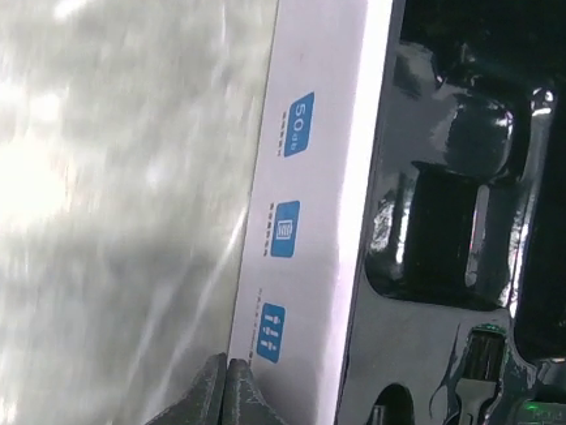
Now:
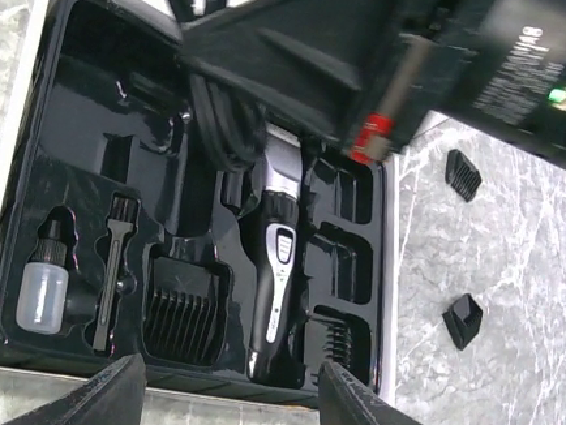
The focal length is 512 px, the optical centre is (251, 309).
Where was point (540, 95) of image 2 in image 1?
out of view
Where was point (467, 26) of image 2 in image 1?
out of view
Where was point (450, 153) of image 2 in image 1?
out of view
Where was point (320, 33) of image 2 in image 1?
out of view
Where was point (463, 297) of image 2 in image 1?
out of view
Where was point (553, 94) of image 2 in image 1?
out of view
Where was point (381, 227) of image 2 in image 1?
out of view
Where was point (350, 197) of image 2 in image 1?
out of view
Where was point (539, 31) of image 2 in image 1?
out of view
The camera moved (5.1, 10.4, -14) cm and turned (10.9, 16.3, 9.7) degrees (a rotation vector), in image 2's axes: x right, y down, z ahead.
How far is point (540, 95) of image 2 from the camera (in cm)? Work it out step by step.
In image 1: out of view, so can't triangulate
Depth by eye ≈ 17.6 cm
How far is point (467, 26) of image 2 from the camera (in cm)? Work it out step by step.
In image 1: out of view, so can't triangulate
Depth by eye ≈ 16.2 cm
